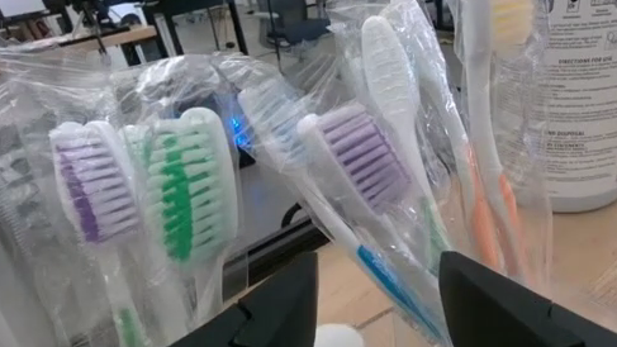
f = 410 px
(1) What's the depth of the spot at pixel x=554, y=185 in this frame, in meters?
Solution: 0.288 m
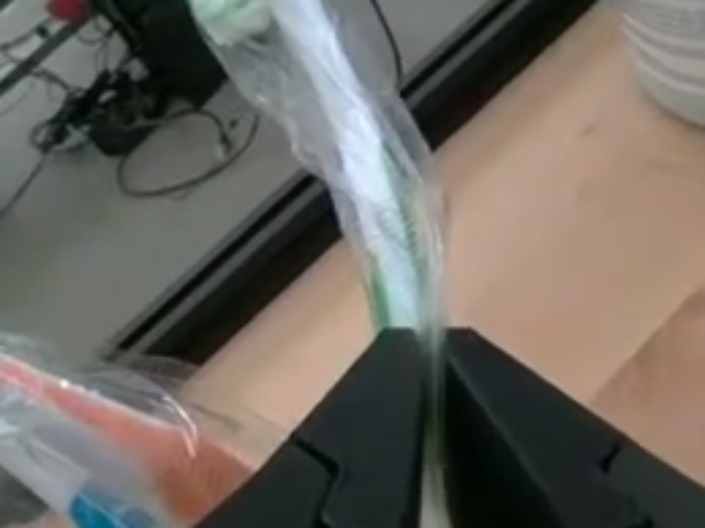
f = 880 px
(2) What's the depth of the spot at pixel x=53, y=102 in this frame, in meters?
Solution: 2.750 m
